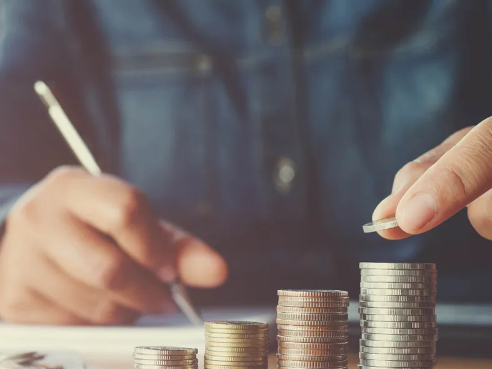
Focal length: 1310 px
[INFO] the white pen at pixel (96, 171) size along longest axis: 14.6 cm
[INFO] camera-to-white pen at pixel (96, 171) distance: 66.8 cm
